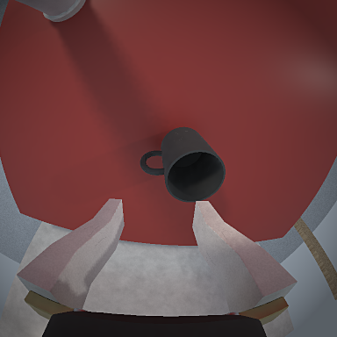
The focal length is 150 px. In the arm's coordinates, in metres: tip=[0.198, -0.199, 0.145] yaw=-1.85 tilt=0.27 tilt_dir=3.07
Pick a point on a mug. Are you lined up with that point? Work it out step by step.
Mug: pixel (190, 168)
Spot straight below the gripper: (154, 130)
Error right in the picture ≈ 0.074 m
Error up in the picture ≈ -0.071 m
Picture right, in the arm's axes = (cos(yaw), sin(yaw)) = (cos(-1.85), sin(-1.85)) = (-0.276, -0.961)
Picture up, in the arm's axes = (-sin(yaw), cos(yaw)) = (0.961, -0.276)
Move = error right · picture right + error up · picture up = 0.074 · (-0.276, -0.961) + (-0.071) · (0.961, -0.276) = (-0.089, -0.052) m
Goal = tip + move = (0.198, -0.199) + (-0.089, -0.052) = (0.109, -0.251) m
Length of the move = √((-0.089)² + (-0.052)²) = 0.103 m
Lined up (within 0.02 m)? 0.103 ≥ 0.02, so no
